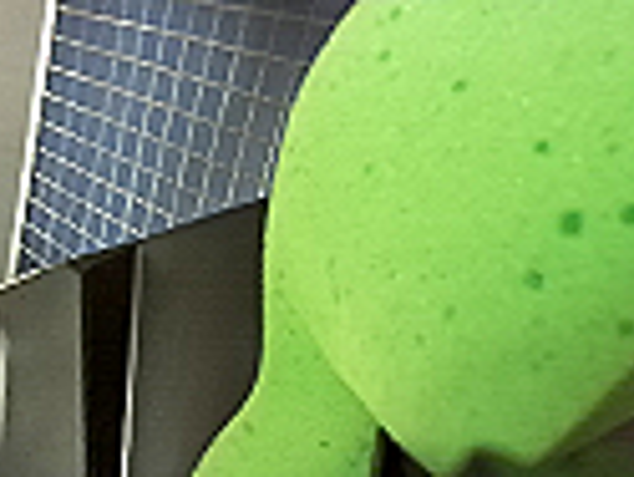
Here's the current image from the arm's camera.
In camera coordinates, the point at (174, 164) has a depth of 67 cm.
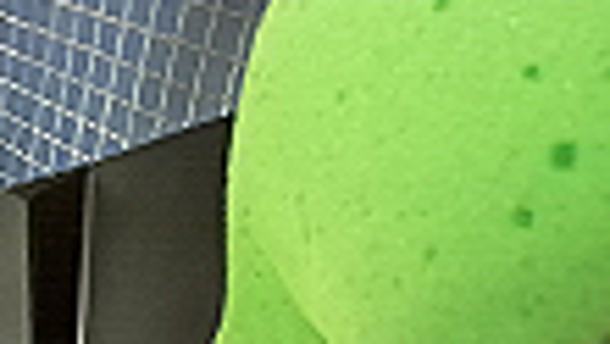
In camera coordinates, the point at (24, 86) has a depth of 79 cm.
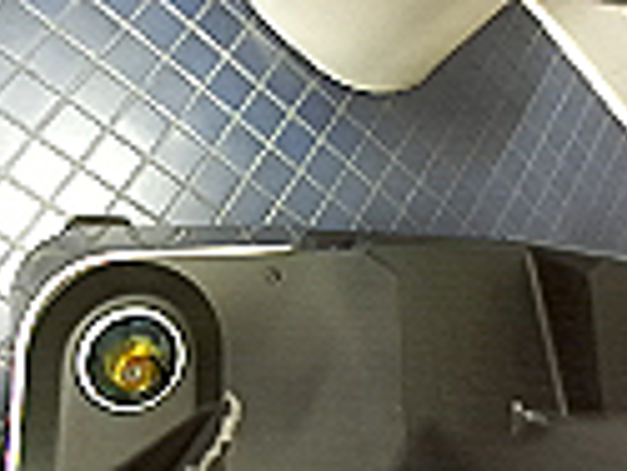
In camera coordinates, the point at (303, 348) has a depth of 27 cm.
